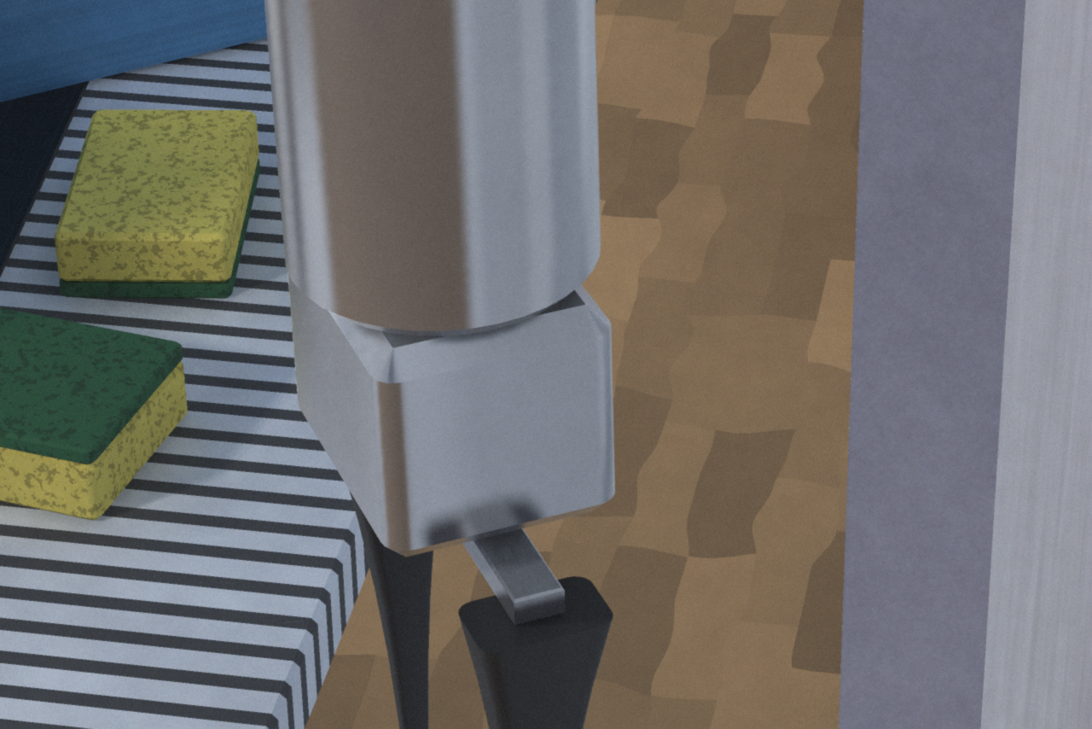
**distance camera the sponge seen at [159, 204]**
about 1.23 m

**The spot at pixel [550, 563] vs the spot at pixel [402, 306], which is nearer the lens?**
the spot at pixel [402, 306]

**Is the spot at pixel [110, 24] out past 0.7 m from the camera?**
yes

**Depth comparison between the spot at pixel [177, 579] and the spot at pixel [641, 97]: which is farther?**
the spot at pixel [641, 97]

